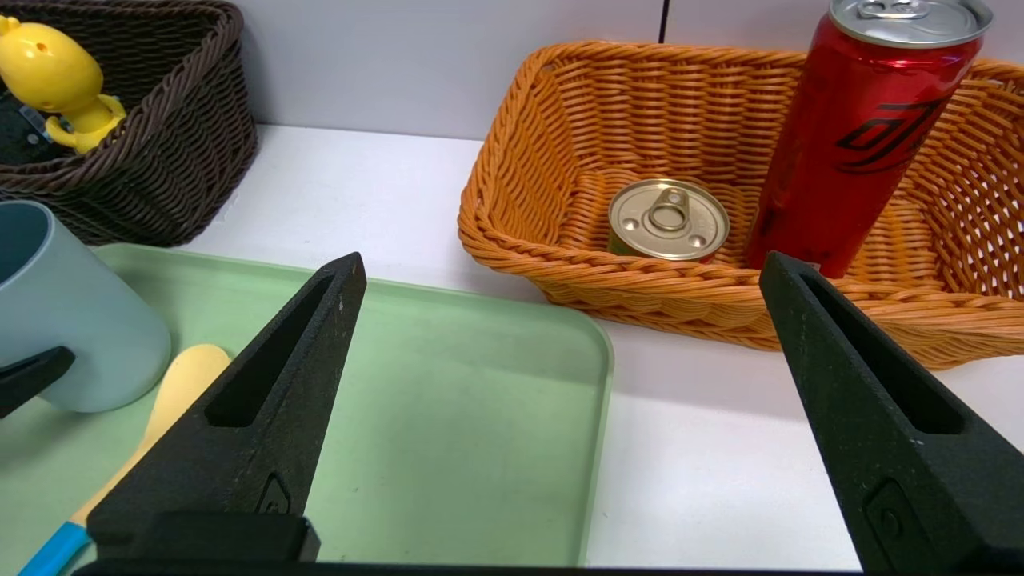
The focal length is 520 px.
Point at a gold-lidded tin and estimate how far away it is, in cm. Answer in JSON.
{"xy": [666, 214], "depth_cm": 29.3}
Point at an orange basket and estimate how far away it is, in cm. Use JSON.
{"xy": [624, 113], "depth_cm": 35.3}
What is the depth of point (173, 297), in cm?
34.6
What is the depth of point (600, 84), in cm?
34.4
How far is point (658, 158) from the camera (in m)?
0.366
